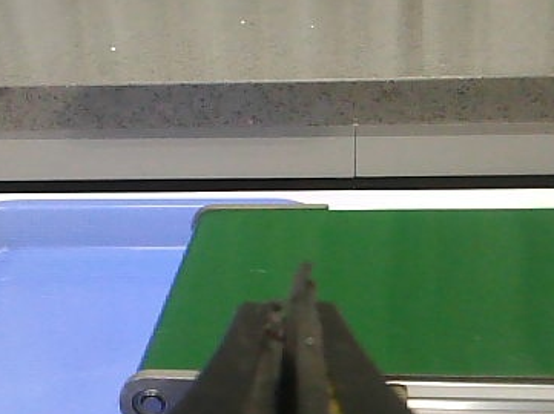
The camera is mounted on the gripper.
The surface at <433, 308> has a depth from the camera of 34.4 centimetres.
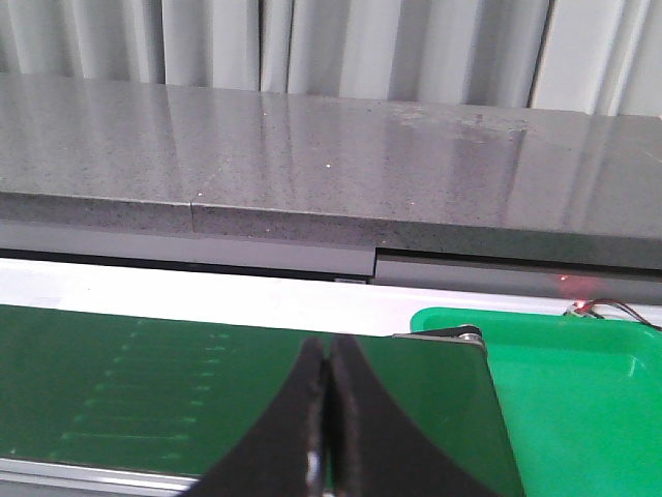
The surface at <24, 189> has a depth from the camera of 61.3 centimetres.
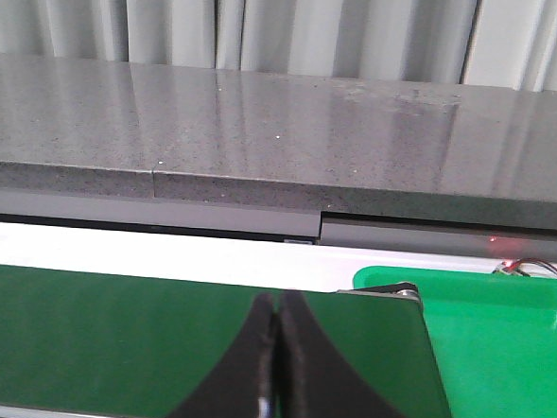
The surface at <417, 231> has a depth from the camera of 62.4 centimetres.
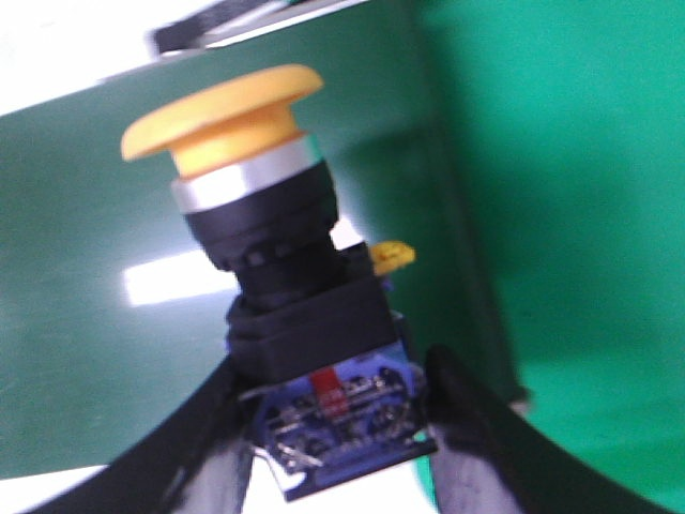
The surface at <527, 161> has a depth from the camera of 24.9 centimetres.
